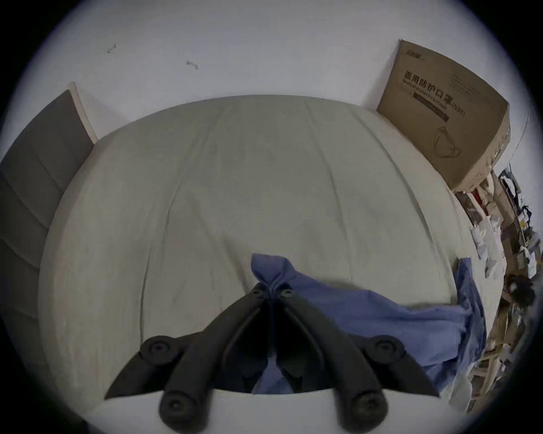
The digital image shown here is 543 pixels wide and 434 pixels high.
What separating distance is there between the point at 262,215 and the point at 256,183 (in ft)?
0.21

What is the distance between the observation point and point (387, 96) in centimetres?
54.0

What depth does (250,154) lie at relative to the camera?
0.983 ft

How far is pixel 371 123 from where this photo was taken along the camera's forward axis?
0.49 metres

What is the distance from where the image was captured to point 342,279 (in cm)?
18.5

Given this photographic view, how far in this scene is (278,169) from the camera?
0.28 metres

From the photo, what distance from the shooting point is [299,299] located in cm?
8.5

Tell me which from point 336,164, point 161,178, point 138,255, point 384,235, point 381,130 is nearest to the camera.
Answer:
point 138,255

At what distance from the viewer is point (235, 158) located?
0.958ft

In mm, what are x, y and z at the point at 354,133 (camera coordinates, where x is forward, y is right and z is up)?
(400, 248, 253)

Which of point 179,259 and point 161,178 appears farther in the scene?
point 161,178

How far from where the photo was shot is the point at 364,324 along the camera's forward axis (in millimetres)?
146

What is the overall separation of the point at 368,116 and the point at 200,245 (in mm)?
798

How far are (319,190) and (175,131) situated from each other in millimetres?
411

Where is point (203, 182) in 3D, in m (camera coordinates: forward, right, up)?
(0.256, -0.116, 0.061)

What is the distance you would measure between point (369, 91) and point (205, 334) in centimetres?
100.5

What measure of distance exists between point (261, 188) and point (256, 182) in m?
0.01

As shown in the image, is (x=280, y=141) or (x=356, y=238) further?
(x=280, y=141)

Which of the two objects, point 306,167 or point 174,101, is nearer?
point 306,167

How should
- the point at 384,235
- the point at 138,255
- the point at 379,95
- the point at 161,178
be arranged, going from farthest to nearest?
1. the point at 379,95
2. the point at 161,178
3. the point at 384,235
4. the point at 138,255

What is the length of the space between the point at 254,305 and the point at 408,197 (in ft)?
1.27

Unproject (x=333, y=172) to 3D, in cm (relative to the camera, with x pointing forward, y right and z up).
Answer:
(28.8, 11.7, 8.6)

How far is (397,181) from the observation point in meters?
0.30
